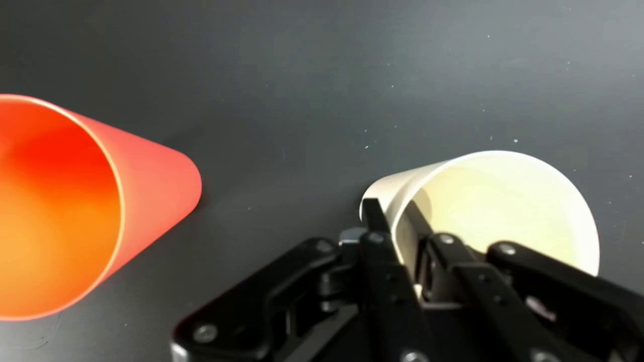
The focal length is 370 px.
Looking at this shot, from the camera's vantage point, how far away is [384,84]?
0.973ft

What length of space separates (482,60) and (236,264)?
0.849 feet

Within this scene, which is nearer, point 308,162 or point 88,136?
point 88,136

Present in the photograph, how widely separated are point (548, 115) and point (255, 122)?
0.781 feet

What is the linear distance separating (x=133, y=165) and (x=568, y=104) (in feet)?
1.05

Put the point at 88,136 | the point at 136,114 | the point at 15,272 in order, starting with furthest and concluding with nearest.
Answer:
the point at 136,114 > the point at 88,136 > the point at 15,272

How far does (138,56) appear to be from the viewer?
290mm

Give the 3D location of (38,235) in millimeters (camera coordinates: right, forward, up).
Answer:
(-156, 203, -29)

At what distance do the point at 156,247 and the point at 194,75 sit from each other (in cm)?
14.1

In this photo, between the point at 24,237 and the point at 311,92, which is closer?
the point at 24,237

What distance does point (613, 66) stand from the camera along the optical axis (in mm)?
301

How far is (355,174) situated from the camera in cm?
30.0

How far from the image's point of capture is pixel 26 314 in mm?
149

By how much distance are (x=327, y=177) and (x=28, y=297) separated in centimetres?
19.9

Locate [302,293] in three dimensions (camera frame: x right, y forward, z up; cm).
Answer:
(-0.6, 10.6, -3.2)

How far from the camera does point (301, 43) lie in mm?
293

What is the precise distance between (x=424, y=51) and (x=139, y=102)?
230 millimetres

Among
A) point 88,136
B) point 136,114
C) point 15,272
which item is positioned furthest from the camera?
point 136,114

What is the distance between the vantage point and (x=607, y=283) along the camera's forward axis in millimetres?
104

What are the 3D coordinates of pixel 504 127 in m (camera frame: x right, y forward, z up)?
(0.148, 0.301, 0.045)

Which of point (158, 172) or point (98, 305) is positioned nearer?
point (158, 172)

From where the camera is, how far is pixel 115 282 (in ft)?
0.98

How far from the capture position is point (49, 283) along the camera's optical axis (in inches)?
7.01
